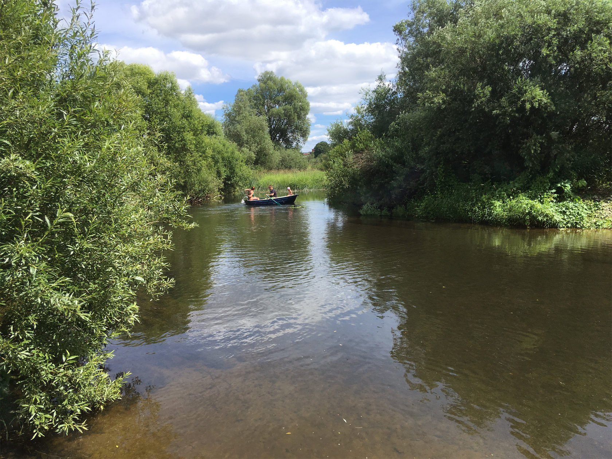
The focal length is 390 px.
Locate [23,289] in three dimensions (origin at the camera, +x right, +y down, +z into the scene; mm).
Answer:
(-2501, 534, 3441)

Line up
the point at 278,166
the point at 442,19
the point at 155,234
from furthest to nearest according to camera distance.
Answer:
the point at 278,166 → the point at 442,19 → the point at 155,234

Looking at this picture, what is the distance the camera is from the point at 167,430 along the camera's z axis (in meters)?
4.35

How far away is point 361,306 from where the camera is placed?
8.12 metres

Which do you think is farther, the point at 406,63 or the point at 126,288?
the point at 406,63

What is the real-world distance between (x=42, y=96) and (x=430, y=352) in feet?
19.5

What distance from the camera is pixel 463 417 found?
445 centimetres

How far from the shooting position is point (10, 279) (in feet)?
11.0

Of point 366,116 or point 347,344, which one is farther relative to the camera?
point 366,116

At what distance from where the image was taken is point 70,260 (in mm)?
3820

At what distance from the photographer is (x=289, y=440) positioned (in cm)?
414

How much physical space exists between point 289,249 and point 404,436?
10.3 meters

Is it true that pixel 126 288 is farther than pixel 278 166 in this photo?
No

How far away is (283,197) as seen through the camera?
30.0m

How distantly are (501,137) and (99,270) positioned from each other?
18.2 meters

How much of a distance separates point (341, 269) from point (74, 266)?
8084 mm

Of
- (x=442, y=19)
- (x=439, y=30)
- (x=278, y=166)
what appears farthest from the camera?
(x=278, y=166)

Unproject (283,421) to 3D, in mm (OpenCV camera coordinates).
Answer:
(-254, 2208, 4469)

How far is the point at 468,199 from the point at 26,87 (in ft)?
62.1

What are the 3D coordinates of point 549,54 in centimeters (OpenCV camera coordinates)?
(980, -704, 1560)

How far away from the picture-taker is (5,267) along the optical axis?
3.60 m

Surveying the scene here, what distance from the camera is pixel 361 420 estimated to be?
4.45 metres

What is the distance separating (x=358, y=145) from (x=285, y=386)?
2194 centimetres
